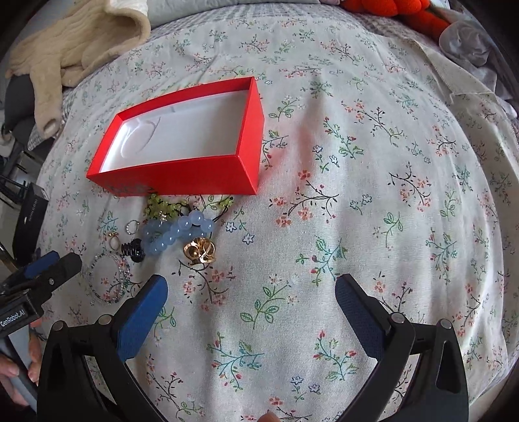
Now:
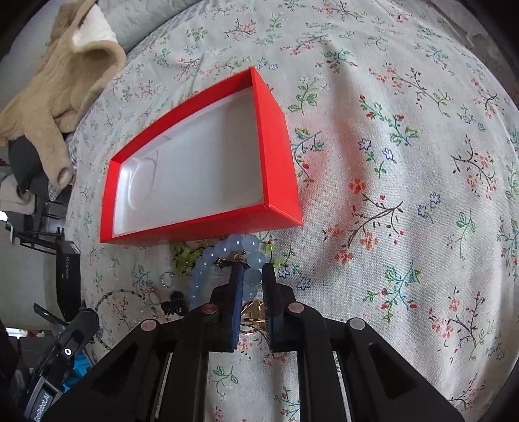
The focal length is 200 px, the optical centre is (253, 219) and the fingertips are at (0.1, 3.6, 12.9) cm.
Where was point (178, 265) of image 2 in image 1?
[150, 212]
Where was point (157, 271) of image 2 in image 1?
[126, 218]
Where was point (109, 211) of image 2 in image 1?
[102, 153]
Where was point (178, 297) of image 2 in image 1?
[137, 243]
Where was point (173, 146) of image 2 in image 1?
[173, 117]
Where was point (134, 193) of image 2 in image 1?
[127, 147]
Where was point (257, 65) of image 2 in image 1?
[257, 77]
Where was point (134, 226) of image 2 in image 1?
[121, 169]
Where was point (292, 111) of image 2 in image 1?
[271, 117]
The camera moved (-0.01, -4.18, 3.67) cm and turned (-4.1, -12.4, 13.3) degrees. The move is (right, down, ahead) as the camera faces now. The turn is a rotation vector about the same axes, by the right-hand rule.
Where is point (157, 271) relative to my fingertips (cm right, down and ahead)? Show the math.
Same point in image 1: (126, 218)
Lens distortion: noticeable, but triangulation still works here
With the camera's turn undone = (126, 218) rotated by (4.1, 12.4, -13.3) degrees = (181, 226)
Parallax in y = 226 - 271 = -45 px
Pixels from centre = 226 - 219 = 7 px
Depth = (focal length × move down - pixels from centre × move ahead) / parallax = (200 × (-4.18) - 7 × 3.67) / (-45) = (-836 - 25.69) / (-45) = -861.69 / (-45) = 19.1 cm
Right of the camera ≈ -10.3 cm
Down from the camera ≈ 5.6 cm
Offset = (right, down, depth) - fingertips = (-10.3, 5.6, 19.1) - (0.1, 3.6, 12.9) = (-10.4, 2.0, 6.2) cm
Between the fingers? no
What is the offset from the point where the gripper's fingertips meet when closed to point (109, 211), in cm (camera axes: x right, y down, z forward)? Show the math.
Same point in image 1: (102, 153)
Lens distortion: too large to triangulate
Depth ≈ 16.7 cm
Right of the camera ≈ -15.0 cm
Down from the camera ≈ -0.8 cm
Offset = (right, down, depth) - fingertips = (-15.0, -0.8, 16.7) - (0.1, 3.6, 12.9) = (-15.1, -4.4, 3.8) cm
Between the fingers? no
